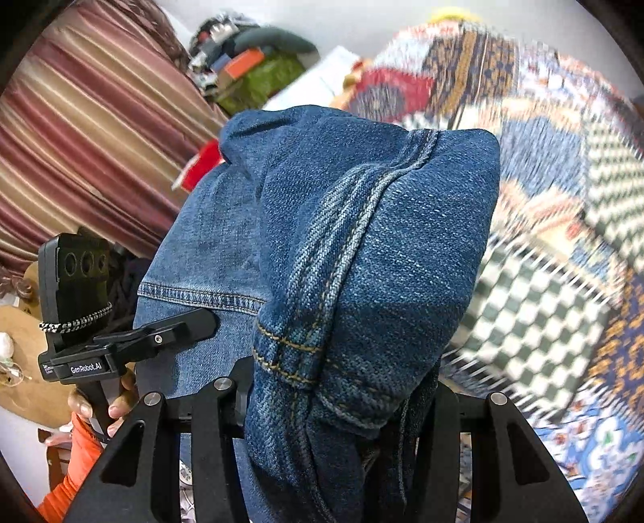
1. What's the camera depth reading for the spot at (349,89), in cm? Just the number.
39.2
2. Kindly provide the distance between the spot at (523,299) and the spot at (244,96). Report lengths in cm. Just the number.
154.7
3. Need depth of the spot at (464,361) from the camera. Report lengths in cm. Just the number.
14.6
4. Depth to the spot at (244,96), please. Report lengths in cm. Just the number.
111.5
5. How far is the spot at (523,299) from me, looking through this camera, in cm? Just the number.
13.6
